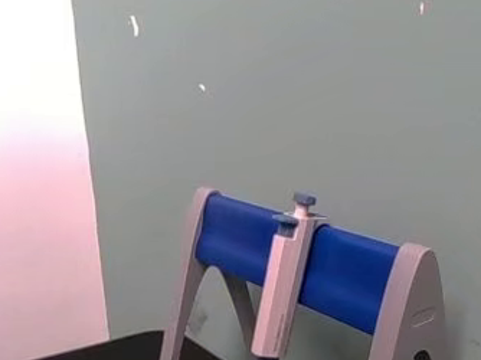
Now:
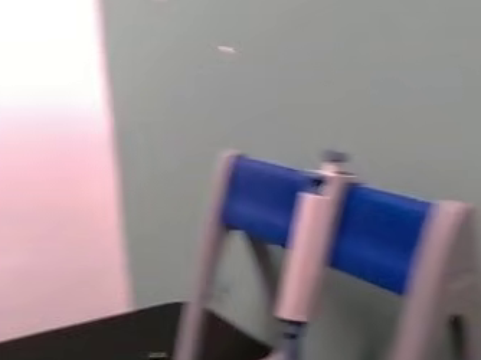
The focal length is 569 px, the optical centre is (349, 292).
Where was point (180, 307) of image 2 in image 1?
[161, 338]
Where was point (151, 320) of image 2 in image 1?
[128, 351]
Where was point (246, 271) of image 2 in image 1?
[223, 302]
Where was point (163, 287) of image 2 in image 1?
[141, 317]
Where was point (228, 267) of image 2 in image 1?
[204, 297]
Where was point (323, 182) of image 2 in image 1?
[293, 224]
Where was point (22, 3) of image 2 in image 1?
out of view
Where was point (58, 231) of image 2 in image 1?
[34, 261]
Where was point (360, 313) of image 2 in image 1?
[333, 344]
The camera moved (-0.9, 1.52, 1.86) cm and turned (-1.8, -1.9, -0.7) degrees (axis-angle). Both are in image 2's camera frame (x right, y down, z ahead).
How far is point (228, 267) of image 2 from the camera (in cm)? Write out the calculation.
Match in image 1: (204, 297)
Lens distortion: small
Corrected for the turn = (204, 297) rotated by (1.8, 1.9, 0.7) degrees = (224, 278)
Disparity in y = 278 - 267 = 11 px
Pixels from centre = 278 - 292 = -14 px
Depth = (focal length × move down - pixels from centre × move ahead) / disparity = (569 × 1.52 - (-14) × 1.86) / 11 = (864.88 - (-26.04)) / 11 = 890.92 / 11 = 81.0 cm
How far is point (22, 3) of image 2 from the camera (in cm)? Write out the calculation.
Match in image 1: out of view, so can't triangulate
Estimated depth ≈ 87.3 cm
